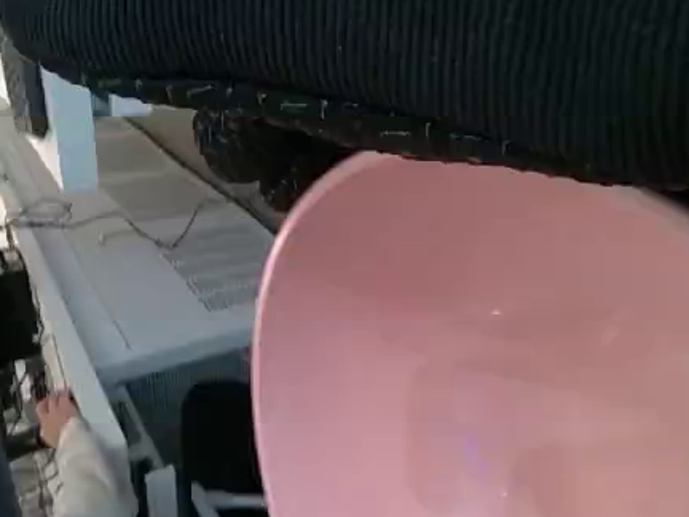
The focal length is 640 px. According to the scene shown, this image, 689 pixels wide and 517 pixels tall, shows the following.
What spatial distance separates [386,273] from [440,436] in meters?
0.06

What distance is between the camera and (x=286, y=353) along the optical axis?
0.17 m

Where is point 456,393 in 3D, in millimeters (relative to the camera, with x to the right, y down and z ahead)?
(32, 39, 186)

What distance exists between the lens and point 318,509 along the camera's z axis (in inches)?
7.29

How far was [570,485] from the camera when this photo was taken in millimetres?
180

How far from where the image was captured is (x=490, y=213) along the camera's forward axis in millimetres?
138

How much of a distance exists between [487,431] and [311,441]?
0.05 m

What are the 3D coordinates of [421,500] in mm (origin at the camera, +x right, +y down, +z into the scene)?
(23, 72, 193)

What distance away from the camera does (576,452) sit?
17.8cm

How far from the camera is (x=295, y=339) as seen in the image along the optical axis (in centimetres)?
17.0

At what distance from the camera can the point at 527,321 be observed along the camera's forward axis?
16.3 cm

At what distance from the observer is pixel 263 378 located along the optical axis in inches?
6.90

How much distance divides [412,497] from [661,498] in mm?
66

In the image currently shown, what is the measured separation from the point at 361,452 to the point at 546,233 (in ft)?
0.29

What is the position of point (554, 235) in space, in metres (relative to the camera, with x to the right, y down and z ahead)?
(0.043, -0.005, 0.137)

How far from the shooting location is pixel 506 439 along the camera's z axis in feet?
0.62
